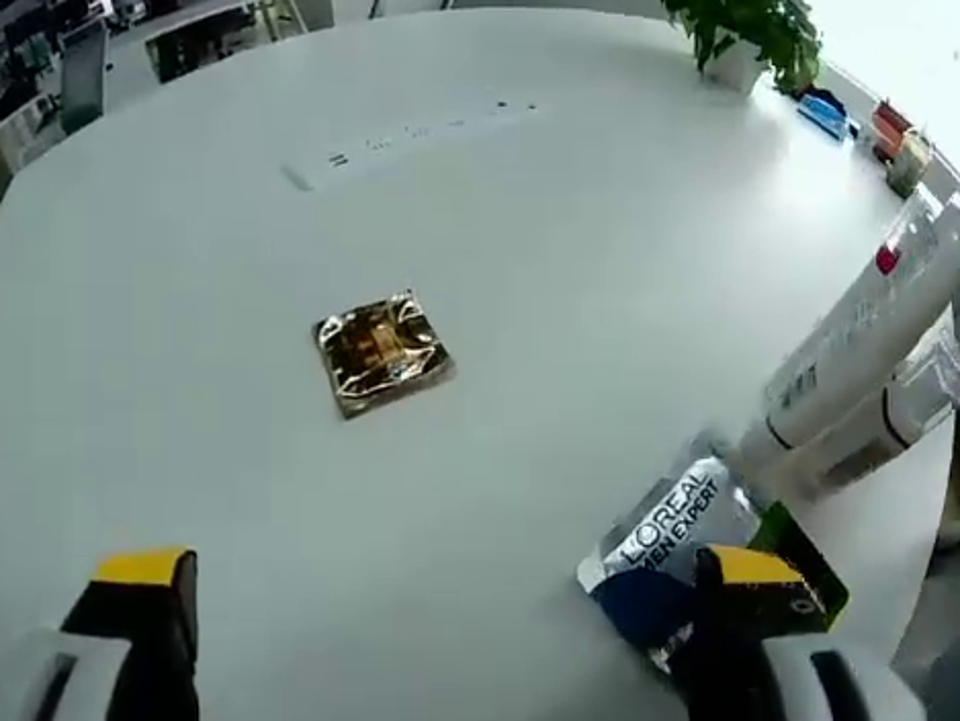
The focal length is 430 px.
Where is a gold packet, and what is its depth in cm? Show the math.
Position in the image: (383, 353)
Edge pixels: (327, 372), (432, 329)
Span in the image = √((432 − 327)² + (372 − 329)²) = 113 px
Actual span ≈ 6.2 cm
Depth = focal length × actual span / span in the image = 430 × 6.2 / 113 = 23.6 cm
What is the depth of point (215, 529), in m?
0.179
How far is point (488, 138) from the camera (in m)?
0.369
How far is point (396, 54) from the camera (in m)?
0.535
